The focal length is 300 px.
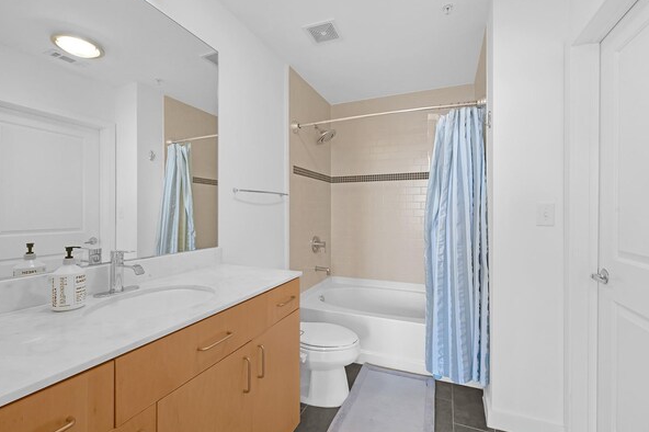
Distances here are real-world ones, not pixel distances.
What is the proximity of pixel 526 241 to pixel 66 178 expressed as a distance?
6.80 feet

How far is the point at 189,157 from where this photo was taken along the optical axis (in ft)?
5.21

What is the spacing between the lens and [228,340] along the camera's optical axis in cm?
102

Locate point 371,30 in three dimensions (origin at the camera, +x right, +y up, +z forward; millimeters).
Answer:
(312, 1240, 1997)

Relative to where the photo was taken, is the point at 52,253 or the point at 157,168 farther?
the point at 157,168

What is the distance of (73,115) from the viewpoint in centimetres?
110

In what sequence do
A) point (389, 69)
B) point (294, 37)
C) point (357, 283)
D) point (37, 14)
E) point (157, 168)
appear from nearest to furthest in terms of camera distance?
point (37, 14), point (157, 168), point (294, 37), point (389, 69), point (357, 283)

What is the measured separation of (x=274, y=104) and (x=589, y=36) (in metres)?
1.84

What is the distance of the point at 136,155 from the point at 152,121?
190mm

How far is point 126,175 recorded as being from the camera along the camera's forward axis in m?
1.28

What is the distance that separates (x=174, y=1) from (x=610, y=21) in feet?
6.41

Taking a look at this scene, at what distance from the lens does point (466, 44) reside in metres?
2.16

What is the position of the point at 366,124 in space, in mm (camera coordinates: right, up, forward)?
(463, 1000, 3264)

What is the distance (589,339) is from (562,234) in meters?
0.50

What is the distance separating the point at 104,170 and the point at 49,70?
1.19 ft

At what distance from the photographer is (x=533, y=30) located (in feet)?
5.07

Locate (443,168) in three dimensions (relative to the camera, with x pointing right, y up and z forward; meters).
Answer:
(0.78, 0.31, 1.94)

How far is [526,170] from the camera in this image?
1559 millimetres

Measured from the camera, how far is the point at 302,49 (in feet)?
7.36

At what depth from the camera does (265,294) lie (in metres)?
1.22

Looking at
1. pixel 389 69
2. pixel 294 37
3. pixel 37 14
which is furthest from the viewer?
pixel 389 69

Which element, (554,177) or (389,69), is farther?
(389,69)
